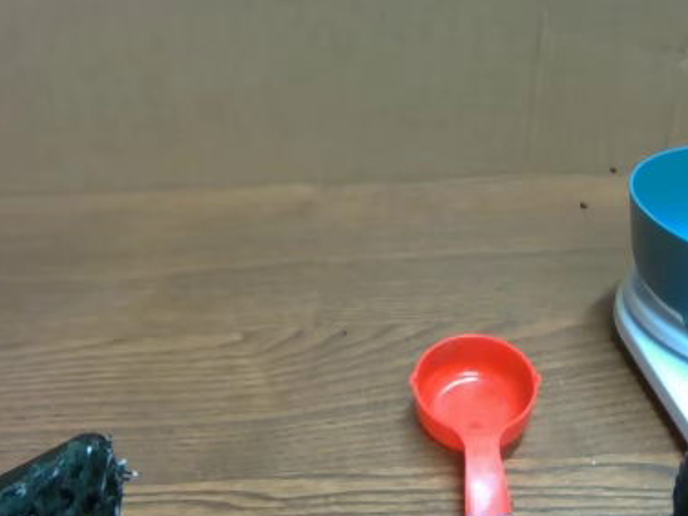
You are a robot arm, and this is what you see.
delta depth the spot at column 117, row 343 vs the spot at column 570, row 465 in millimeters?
121 millimeters
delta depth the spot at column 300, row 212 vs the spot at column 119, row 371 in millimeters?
176 millimeters
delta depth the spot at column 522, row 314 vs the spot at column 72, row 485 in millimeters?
307 millimeters
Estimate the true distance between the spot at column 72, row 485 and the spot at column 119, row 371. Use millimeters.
312 millimeters
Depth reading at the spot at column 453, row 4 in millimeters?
526 millimeters
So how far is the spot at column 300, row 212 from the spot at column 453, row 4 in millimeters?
234 millimeters
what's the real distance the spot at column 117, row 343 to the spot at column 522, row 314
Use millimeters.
271 millimeters
